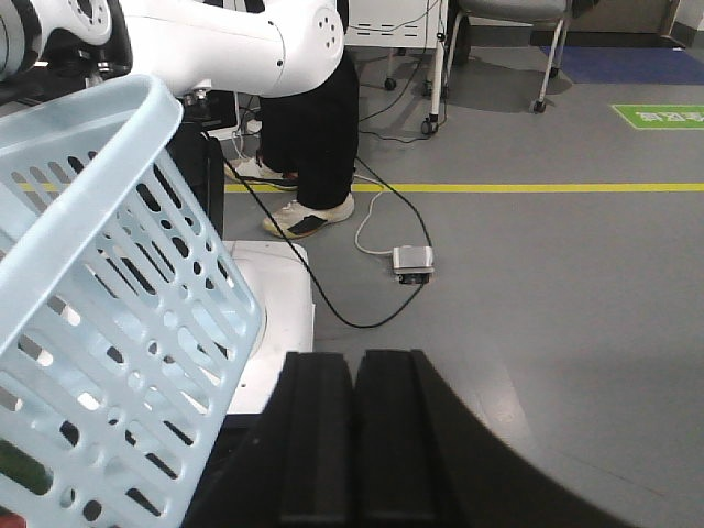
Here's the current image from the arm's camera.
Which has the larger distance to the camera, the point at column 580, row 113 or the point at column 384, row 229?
The point at column 580, row 113.
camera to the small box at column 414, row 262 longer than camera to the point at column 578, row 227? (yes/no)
No.
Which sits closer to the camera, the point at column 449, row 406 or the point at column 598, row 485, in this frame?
The point at column 449, row 406.
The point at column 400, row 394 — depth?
Approximately 0.10m.
